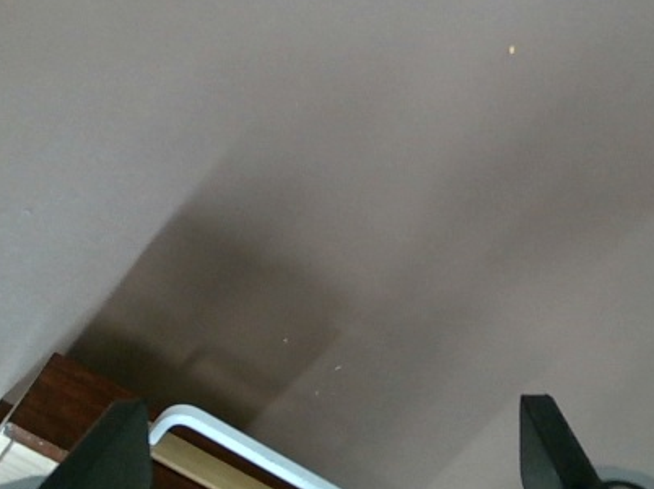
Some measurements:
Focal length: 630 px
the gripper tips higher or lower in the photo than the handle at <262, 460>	higher
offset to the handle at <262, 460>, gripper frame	6 centimetres to the left / 16 centimetres down / 24 centimetres forward
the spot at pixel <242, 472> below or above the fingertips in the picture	below
